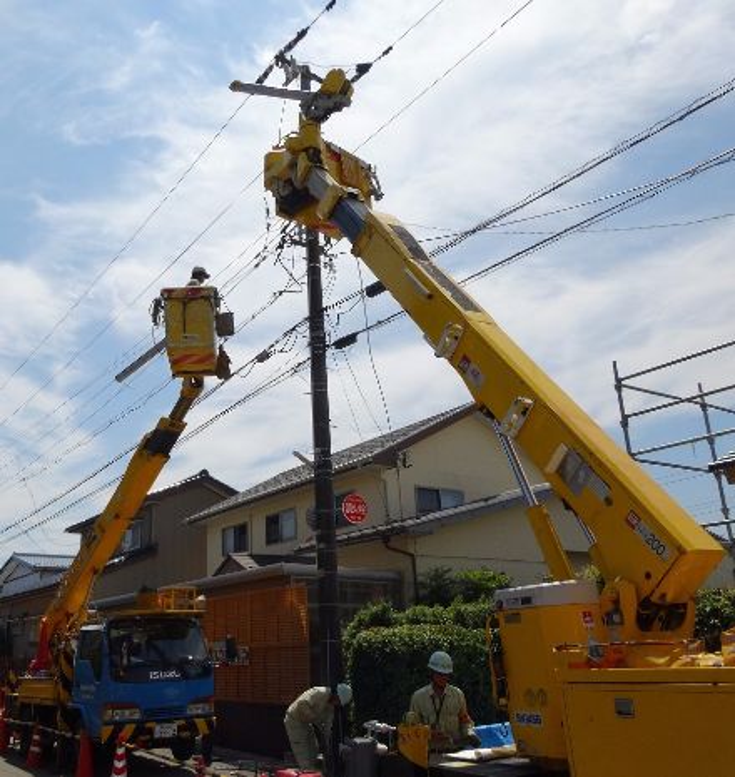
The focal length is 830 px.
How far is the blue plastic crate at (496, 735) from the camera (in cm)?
792.6
